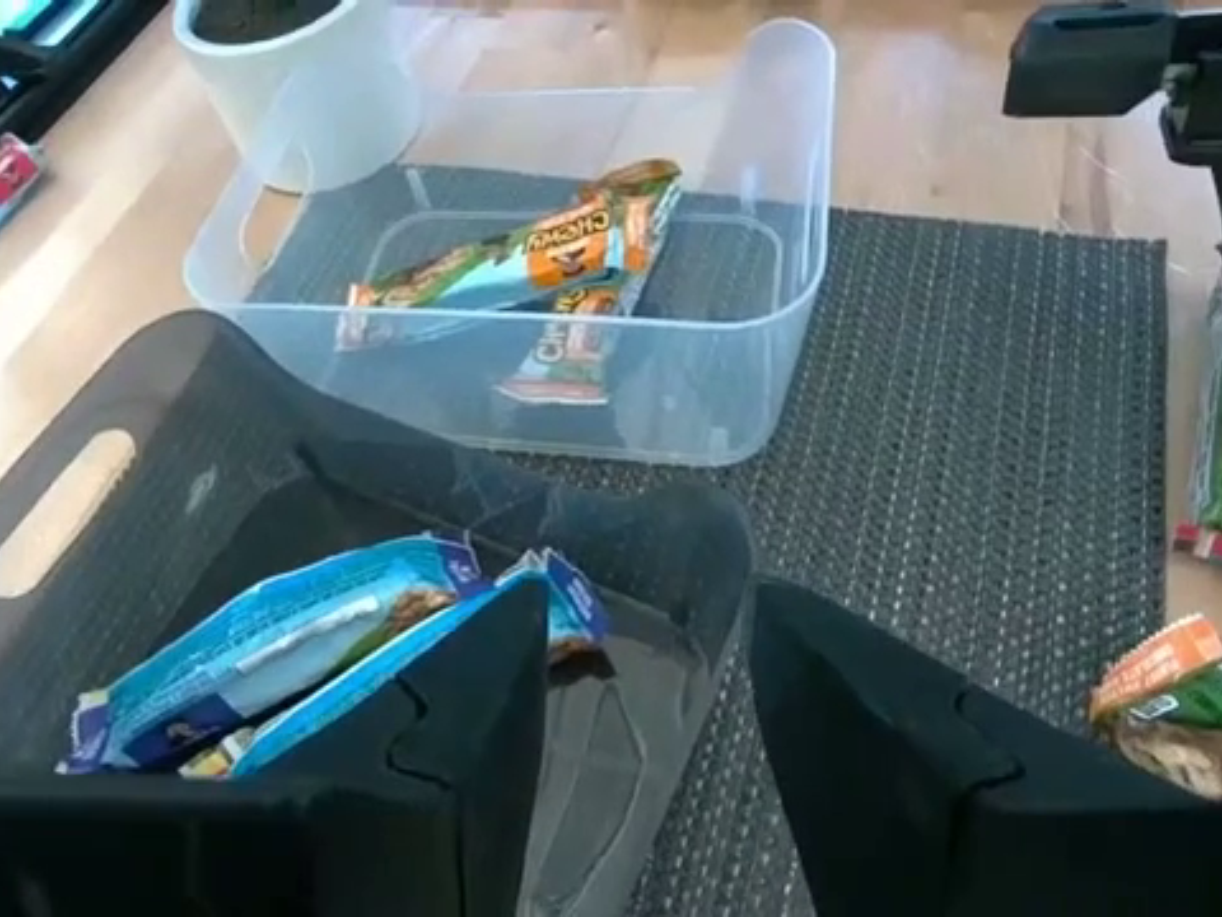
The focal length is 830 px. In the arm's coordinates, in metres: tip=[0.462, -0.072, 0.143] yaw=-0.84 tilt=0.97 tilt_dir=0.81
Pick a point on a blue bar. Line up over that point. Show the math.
Blue bar: pixel (309, 648)
Going straight down, the gripper lands at: (643, 833)
Offset right in the picture ≈ -0.093 m
Offset up in the picture ≈ 0.048 m
Picture right, in the arm's axes = (cos(yaw), sin(yaw)) = (cos(-0.84), sin(-0.84)) = (0.667, -0.745)
Picture up, in the arm's axes = (-sin(yaw), cos(yaw)) = (0.745, 0.667)
Move = offset right * picture right + offset up * picture up = -0.093 * (0.667, -0.745) + 0.048 * (0.745, 0.667) = (-0.026, 0.101) m
Goal = tip + move = (0.462, -0.072) + (-0.026, 0.101) = (0.436, 0.029) m
Length of the move = sqrt((-0.026)^2 + 0.101^2) = 0.104 m
Already lined up (within 0.02 m)? 0.104 >= 0.02, so no
